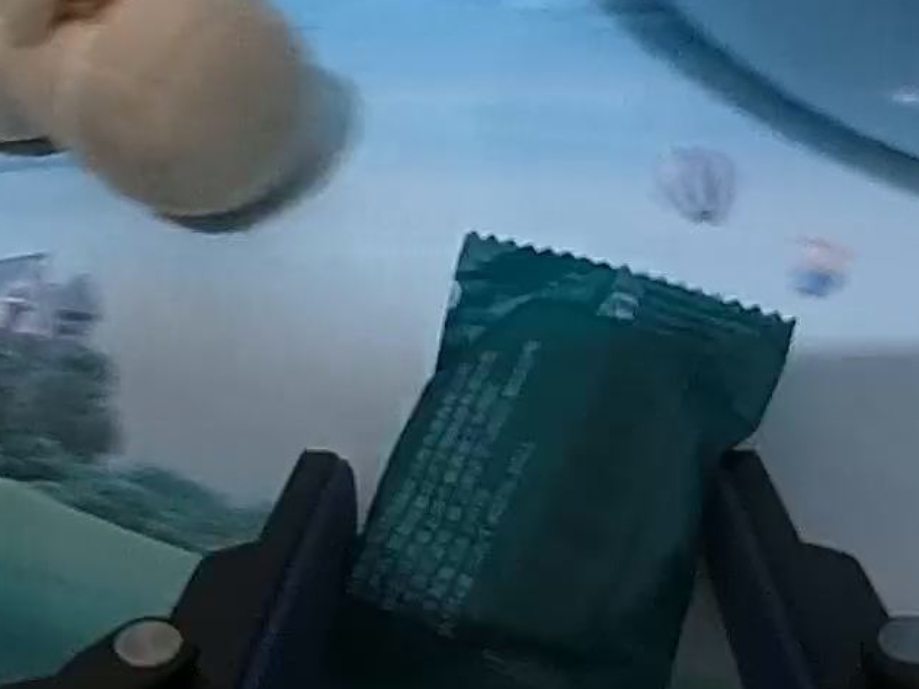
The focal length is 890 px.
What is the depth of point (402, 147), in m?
0.17
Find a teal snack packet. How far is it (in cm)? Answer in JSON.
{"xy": [503, 644], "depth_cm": 9.0}
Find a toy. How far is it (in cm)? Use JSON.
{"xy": [67, 34], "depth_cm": 13.2}
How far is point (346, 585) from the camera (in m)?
0.10
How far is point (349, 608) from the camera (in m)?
0.10
